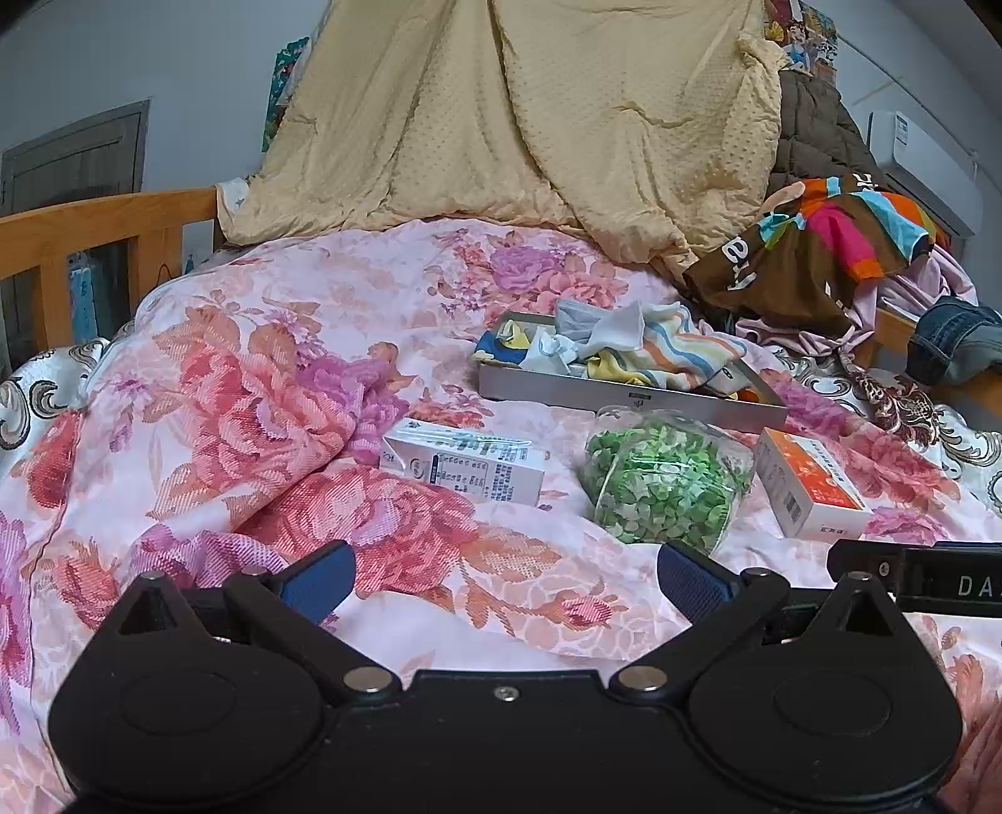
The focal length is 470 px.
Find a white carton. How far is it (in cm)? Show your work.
Pixel: (495, 468)
Edges: (382, 445), (542, 476)
Size in the image = sqrt((542 - 382)^2 + (476 - 445)^2) = 163 px
Actual size: about 11.1 cm
Depth = focal length * actual size / size in the image = 470 * 11.1 / 163 = 32.0 cm
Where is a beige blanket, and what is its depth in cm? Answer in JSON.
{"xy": [627, 125], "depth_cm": 96.7}
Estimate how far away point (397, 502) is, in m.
0.269
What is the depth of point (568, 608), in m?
0.233
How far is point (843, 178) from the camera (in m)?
0.683
